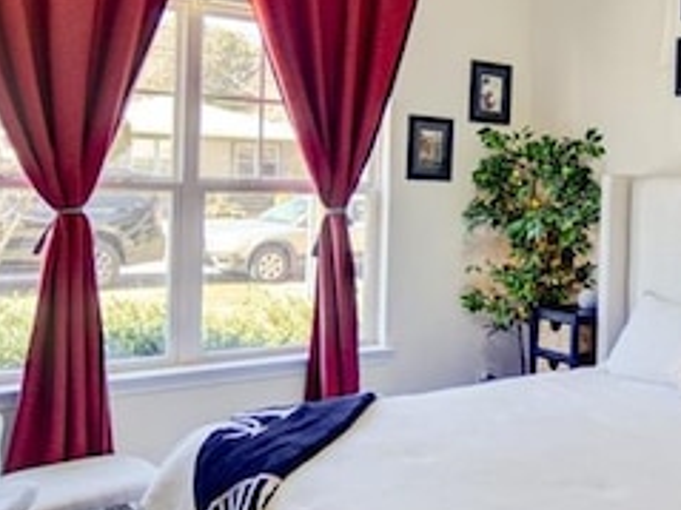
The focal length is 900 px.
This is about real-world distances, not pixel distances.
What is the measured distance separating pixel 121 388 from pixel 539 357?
182 centimetres

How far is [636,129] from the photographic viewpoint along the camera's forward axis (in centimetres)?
391

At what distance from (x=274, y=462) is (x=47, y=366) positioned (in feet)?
4.47

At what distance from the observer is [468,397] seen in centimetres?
305

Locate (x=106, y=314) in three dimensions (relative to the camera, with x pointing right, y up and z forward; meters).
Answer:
(-0.87, -0.22, 3.73)

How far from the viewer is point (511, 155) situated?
4.25 m

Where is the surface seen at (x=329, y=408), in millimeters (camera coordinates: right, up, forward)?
(-18, -457, 2809)

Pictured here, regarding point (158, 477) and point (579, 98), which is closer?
point (158, 477)

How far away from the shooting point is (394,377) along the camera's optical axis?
14.1 ft

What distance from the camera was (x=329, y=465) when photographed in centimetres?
242

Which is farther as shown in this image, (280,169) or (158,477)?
(280,169)

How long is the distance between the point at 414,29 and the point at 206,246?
4.49 feet

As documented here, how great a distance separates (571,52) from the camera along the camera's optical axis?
167 inches

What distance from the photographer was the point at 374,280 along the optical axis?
4270mm

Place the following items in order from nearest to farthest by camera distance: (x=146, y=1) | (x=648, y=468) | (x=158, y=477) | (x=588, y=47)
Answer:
(x=648, y=468)
(x=158, y=477)
(x=146, y=1)
(x=588, y=47)

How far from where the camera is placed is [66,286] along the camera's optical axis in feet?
11.3

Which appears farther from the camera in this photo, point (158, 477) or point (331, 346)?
point (331, 346)

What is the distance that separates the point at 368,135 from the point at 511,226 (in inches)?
32.0

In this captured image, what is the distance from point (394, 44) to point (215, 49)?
777mm

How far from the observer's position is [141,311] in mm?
3796

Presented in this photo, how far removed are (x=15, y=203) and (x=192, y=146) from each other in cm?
68

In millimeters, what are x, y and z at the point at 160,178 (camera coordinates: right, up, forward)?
(-693, 319, 3768)

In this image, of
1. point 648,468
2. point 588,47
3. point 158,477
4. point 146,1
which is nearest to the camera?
point 648,468
